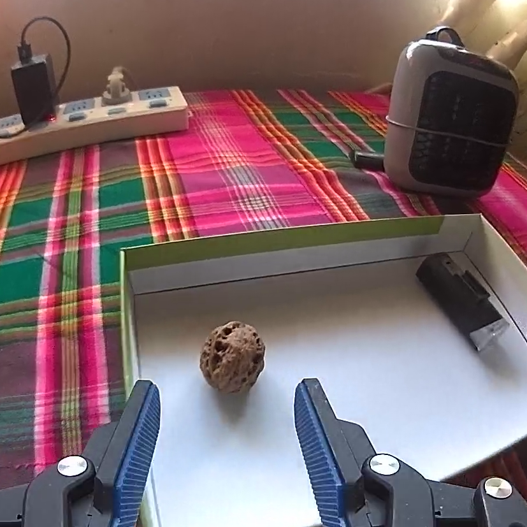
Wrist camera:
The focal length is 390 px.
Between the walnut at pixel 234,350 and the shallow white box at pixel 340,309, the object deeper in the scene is the shallow white box.
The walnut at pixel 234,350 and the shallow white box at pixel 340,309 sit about 8 centimetres from each other.
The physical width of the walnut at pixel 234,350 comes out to 3 centimetres.
